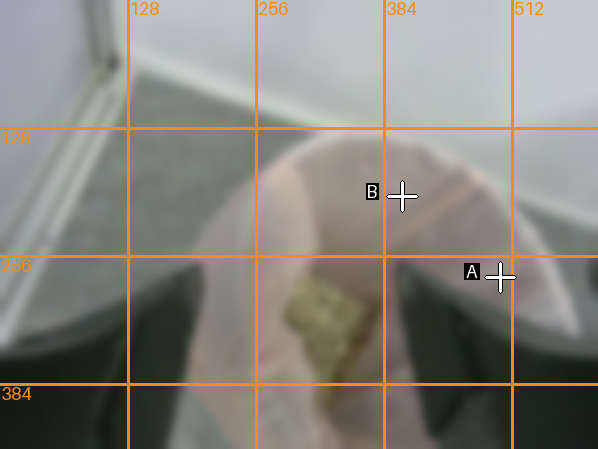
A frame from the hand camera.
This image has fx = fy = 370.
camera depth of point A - 11.4 in.
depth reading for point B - 12.7 in.
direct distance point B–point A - 4.0 in.
